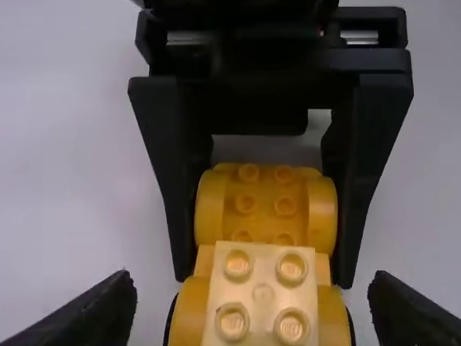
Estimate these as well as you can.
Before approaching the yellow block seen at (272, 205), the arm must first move 0.9 cm right and 1.4 cm up.
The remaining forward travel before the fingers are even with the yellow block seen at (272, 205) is 2.7 cm.
